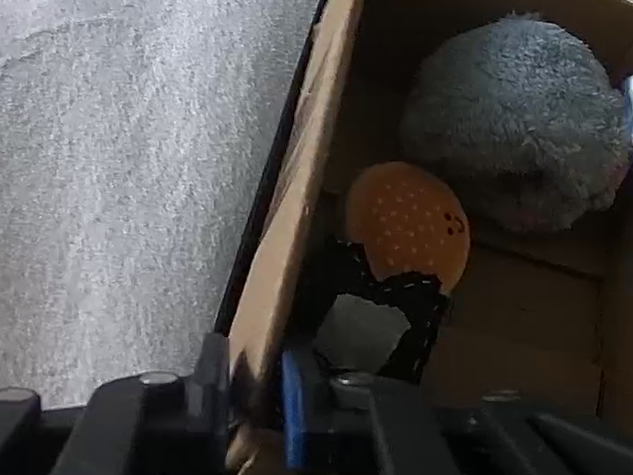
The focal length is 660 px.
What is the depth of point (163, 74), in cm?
28.8
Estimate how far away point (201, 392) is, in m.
0.108
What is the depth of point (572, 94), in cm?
20.3
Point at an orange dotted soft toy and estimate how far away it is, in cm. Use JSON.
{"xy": [409, 225], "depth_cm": 21.5}
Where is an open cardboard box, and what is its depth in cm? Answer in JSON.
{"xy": [311, 167], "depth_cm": 15.1}
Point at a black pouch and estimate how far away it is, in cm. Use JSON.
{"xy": [374, 319], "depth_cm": 19.6}
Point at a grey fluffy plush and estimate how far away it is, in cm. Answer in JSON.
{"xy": [517, 122], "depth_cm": 20.1}
